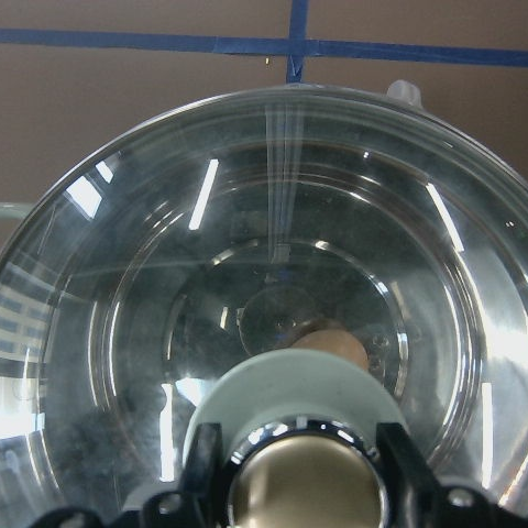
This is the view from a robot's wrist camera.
up or down in the cam view to aim at the lid @ (249, 220)
up
Which way to the lid @ (249, 220) from the tool tip, left or right?
left
Am I, at my fingertips, closer than 67 mm to the tan egg @ (337, 341)?
No.
how far forward along the gripper's axis is the lid @ (249, 220) relative to the finger tips
(Unit: millimetres)
109
